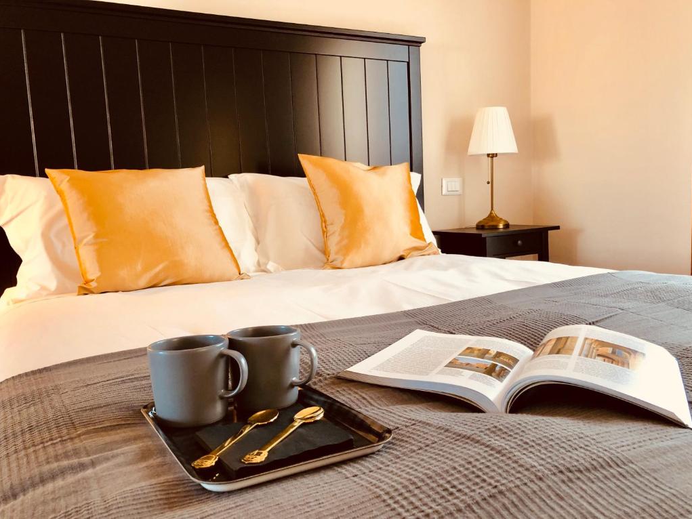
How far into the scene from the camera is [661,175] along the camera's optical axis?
2839mm

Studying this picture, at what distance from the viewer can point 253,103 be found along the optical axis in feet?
7.99

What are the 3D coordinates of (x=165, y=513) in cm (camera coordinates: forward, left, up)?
(48, 15, -21)

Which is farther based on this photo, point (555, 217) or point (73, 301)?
point (555, 217)

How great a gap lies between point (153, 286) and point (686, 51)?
256 centimetres

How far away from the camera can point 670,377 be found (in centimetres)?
75

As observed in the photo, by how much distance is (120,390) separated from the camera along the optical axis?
0.77m

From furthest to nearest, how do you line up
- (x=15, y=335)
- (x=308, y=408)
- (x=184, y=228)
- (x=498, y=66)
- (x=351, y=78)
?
(x=498, y=66) > (x=351, y=78) > (x=184, y=228) > (x=15, y=335) > (x=308, y=408)

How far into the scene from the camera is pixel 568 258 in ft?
11.1

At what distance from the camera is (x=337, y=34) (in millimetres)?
2611

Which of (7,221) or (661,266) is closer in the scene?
(7,221)

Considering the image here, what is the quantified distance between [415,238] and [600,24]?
5.82 feet

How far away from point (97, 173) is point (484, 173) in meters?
2.20

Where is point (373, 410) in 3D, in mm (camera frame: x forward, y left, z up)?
(691, -33, -179)

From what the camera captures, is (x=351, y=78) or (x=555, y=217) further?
(x=555, y=217)

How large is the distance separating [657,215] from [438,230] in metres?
1.07

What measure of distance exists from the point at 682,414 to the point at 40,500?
66 cm

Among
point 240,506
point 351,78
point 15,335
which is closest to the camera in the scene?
point 240,506

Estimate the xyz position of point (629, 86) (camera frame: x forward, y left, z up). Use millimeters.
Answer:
(2931, -1426, 872)

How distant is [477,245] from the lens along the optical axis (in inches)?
110

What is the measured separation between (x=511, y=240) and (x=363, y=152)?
2.79 ft

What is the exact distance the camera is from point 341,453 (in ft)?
1.84

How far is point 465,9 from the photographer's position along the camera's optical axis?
3138 mm
